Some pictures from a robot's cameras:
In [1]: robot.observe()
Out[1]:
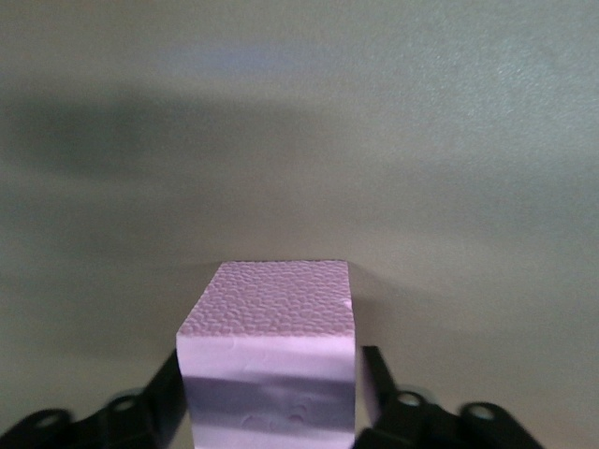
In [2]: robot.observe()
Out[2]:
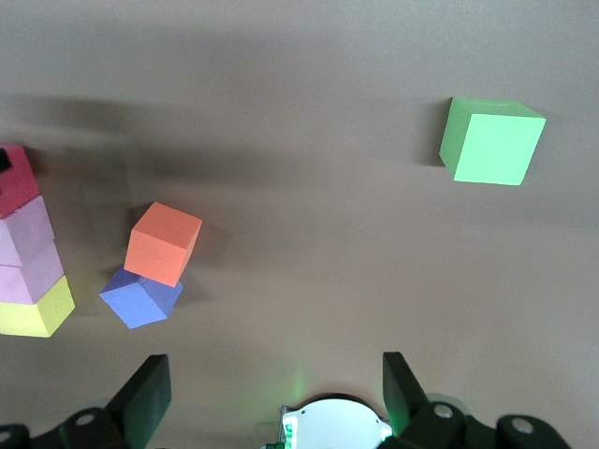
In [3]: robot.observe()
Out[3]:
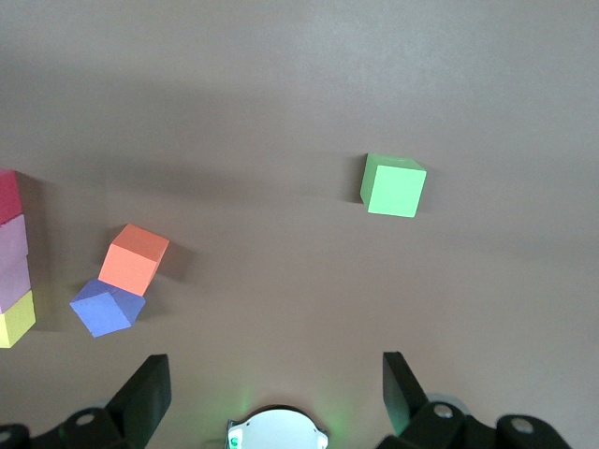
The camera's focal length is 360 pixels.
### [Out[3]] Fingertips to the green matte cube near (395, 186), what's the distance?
317 mm

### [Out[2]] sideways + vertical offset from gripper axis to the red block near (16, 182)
left: 299 mm and up: 80 mm

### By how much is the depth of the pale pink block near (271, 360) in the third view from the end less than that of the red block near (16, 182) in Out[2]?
276 mm

